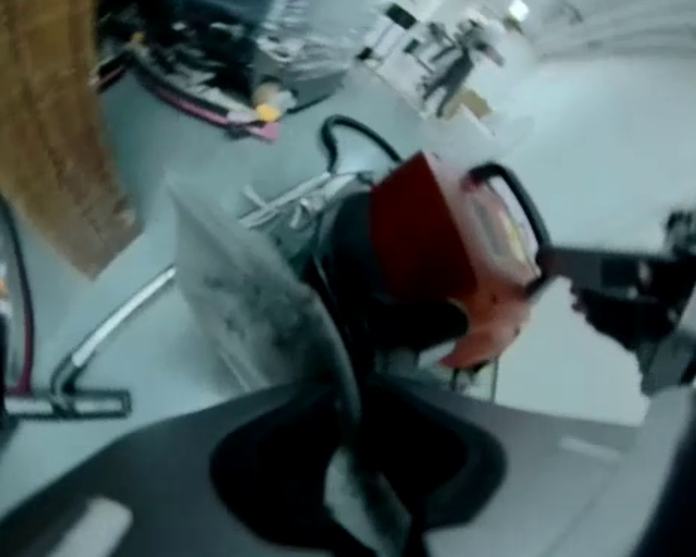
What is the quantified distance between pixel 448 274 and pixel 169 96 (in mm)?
867

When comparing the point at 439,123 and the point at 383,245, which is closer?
the point at 383,245

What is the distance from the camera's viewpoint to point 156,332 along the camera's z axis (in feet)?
1.150

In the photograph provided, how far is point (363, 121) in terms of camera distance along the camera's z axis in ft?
3.127

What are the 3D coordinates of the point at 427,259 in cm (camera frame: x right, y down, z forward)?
(5.1, -1.2, 13.8)

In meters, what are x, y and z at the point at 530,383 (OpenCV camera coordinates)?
(0.648, 0.380, 0.640)

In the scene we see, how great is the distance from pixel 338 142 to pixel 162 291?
77.4 centimetres

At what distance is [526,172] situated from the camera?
144.7 centimetres

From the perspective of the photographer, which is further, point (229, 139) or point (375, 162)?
point (375, 162)

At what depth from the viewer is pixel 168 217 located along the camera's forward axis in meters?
0.417

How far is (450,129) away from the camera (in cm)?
216.1

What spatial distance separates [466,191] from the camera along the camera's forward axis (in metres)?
0.168

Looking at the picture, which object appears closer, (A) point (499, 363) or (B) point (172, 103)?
(B) point (172, 103)

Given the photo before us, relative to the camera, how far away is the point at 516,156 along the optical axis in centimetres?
175.1

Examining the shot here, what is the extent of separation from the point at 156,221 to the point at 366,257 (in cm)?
50.3

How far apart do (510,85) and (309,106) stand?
419.9cm

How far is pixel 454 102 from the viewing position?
2495mm
